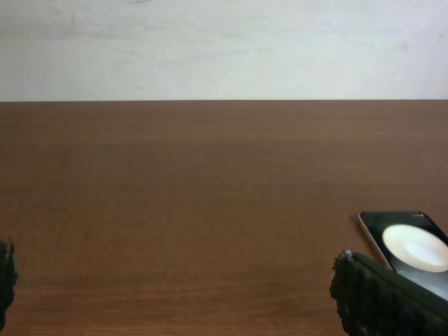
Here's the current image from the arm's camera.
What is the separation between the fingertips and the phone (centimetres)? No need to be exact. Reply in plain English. The gap from the gripper tips to the phone is around 31 cm.
